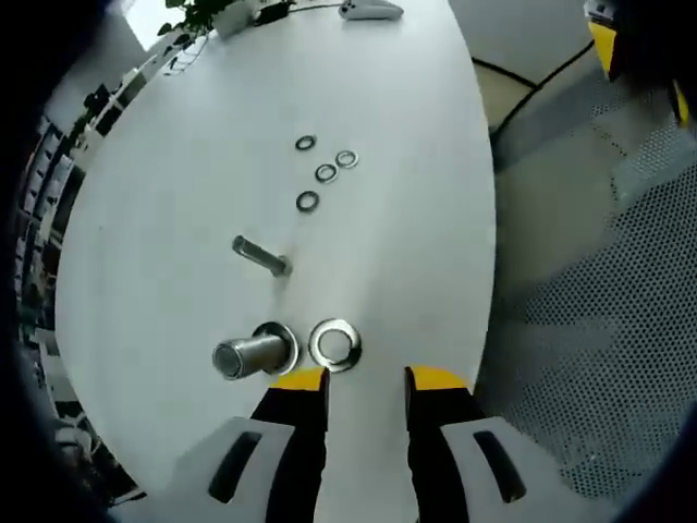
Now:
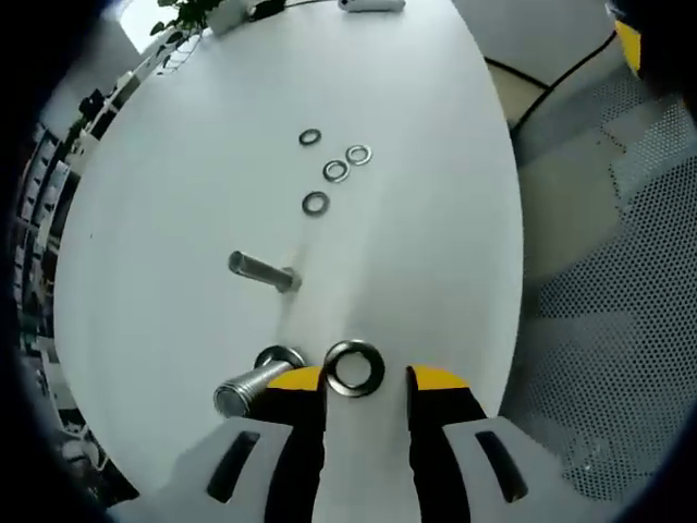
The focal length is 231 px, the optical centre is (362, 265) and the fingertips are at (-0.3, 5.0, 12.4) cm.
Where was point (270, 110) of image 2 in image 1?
[270, 116]
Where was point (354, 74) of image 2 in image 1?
[349, 83]
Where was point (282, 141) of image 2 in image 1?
[280, 145]
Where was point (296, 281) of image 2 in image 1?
[288, 268]
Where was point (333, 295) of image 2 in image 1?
[324, 283]
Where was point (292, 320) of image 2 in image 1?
[284, 301]
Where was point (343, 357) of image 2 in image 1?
[327, 334]
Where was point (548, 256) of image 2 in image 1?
[531, 260]
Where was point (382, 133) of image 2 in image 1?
[374, 140]
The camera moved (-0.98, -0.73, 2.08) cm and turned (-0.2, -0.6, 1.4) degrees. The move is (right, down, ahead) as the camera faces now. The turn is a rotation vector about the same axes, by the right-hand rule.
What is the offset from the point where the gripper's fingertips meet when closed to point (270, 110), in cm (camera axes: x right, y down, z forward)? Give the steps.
Match in image 1: (270, 116)
Lens distortion: too large to triangulate
Depth by eye: about 18.3 cm
Right of the camera: about -9.3 cm
Down from the camera: about -15.8 cm
From the fingertips = (right, down, depth) - fingertips = (-9.3, -15.8, 18.3) - (-0.3, 5.0, 12.4) = (-9.0, -20.8, 5.9) cm
Is that point where the fingertips would close? no
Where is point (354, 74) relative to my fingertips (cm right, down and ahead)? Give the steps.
Match in image 1: (349, 83)
Lens distortion: too large to triangulate
Depth by eye: about 18.8 cm
Right of the camera: about -0.8 cm
Down from the camera: about -20.8 cm
From the fingertips = (right, down, depth) - fingertips = (-0.8, -20.8, 18.8) - (-0.3, 5.0, 12.4) = (-0.5, -25.8, 6.4) cm
Is that point where the fingertips would close? no
